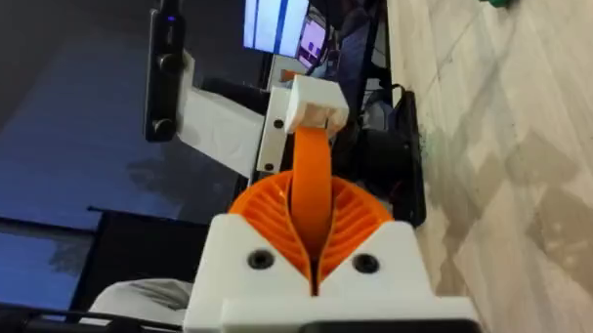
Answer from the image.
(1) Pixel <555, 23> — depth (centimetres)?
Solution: 25.4 cm
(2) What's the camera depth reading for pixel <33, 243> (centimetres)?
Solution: 151.4 cm
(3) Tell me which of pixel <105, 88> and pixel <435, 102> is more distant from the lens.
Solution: pixel <105, 88>
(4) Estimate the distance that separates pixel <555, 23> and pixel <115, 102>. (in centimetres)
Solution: 199.4 cm
